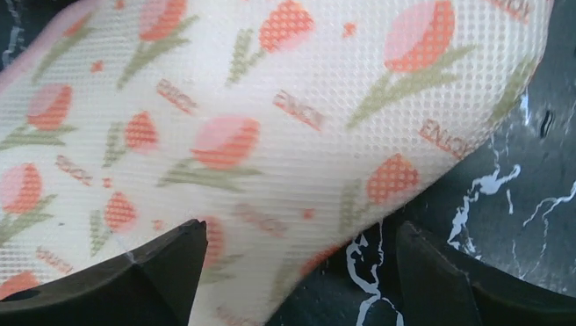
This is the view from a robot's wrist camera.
**Question:** How much farther from the viewer is the spot at (67, 133) than the spot at (493, 14) (centimetres)? Roughly is fine.
**Answer:** 7 centimeters

**Question:** i need the depth for the spot at (410, 215)
Measure in centimetres. Roughly is fine.
**Answer:** 19 centimeters

**Question:** I need to know which of the spot at (203, 86) and the spot at (57, 124) is farther from the camera.
**Answer:** The spot at (57, 124)

